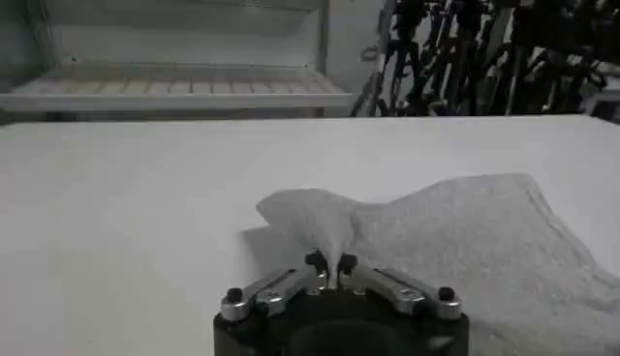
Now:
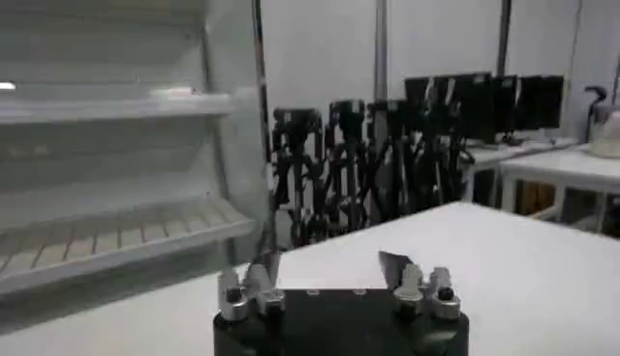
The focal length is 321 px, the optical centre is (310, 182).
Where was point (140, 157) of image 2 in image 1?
[251, 14]
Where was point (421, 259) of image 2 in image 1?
[534, 149]
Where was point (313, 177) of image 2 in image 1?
[416, 67]
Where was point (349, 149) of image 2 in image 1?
[460, 46]
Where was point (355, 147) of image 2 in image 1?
[467, 45]
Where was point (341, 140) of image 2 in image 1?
[454, 34]
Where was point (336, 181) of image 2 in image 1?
[438, 77]
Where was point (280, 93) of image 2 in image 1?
out of view
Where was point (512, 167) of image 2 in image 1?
out of view
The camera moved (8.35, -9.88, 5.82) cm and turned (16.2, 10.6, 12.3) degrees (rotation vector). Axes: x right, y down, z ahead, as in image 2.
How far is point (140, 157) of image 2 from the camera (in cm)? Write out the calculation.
In image 1: (251, 14)
Lens distortion: small
Corrected for the turn = (251, 14) rotated by (-16.2, -10.6, -12.3) degrees = (171, 132)
Shift in x = 171 - 140 = 31 px
Pixels from centre = 171 - 310 = -139 px
Depth = (focal length · move right - pixels from centre · move ahead) / shift = (321 · 8.35 - (-139) · 5.82) / 31 = (2680.35 - (-808.98)) / 31 = 3489.33 / 31 = 112.6 cm
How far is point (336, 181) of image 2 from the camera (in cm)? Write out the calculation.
In image 1: (438, 77)
Lens distortion: small
Corrected for the turn = (438, 77) rotated by (-16.2, -10.6, -12.3) degrees = (355, 157)
Shift in y = 157 - 181 = -24 px
Pixels from centre = 157 - 182 = -25 px
Depth = (focal length · move down - pixels from centre · move ahead) / shift = (321 · (-9.88) - (-25) · 5.82) / (-24) = (-3171.48 - (-145.5)) / (-24) = -3025.98 / (-24) = 126.1 cm
